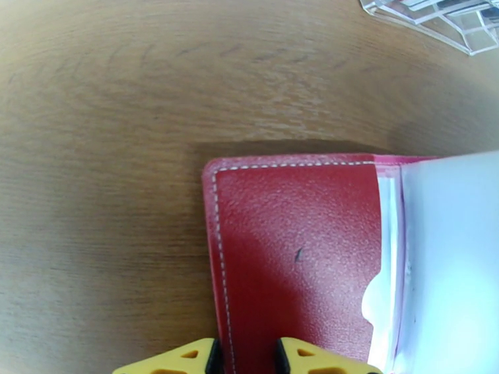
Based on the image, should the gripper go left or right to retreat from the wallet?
left
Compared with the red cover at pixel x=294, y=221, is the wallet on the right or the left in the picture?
right
